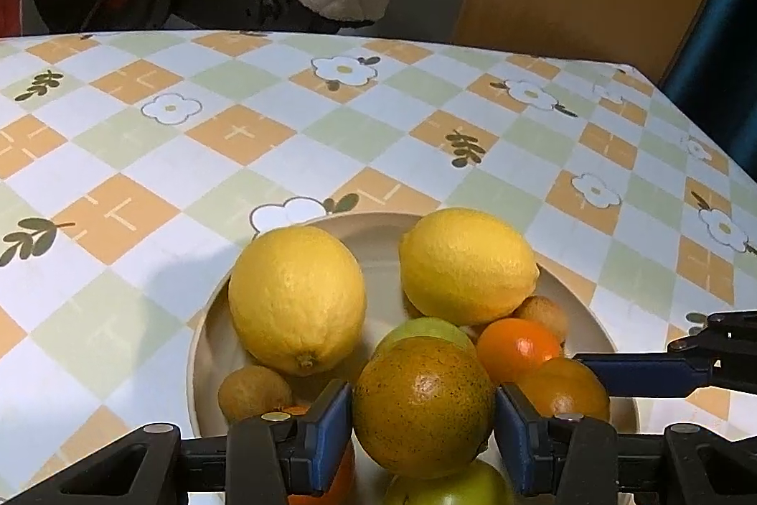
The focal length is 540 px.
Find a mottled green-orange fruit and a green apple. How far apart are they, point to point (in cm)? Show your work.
Mottled green-orange fruit: at (422, 397), depth ~ 13.8 cm
Green apple: at (470, 504), depth ~ 14.2 cm
Offset in the image plane ~ 3.6 cm
Depth offset = 14.2 - 13.8 = 0.4 cm
Total distance = sqrt(offset in the image plane**2 + depth offset**2) = sqrt(3.6**2 + 0.4**2) = 3.6 cm
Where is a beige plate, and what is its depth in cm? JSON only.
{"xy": [370, 235], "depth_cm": 27.6}
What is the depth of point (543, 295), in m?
0.280
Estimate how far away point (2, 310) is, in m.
0.201
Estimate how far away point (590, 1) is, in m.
0.646
